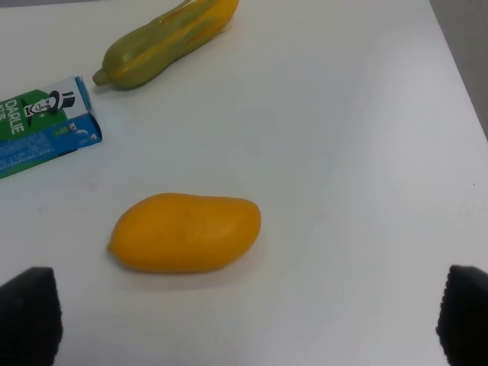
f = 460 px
Between the mango located at (x=184, y=232) and the corn cob located at (x=164, y=42), the one farther from the gripper's fingertips is the corn cob.
Compared with the jaws, the box located at (x=46, y=126) is further to the left in the image.
Sliding the box located at (x=46, y=126) over to the corn cob located at (x=164, y=42) would move it in the image in this vertical direction: up.
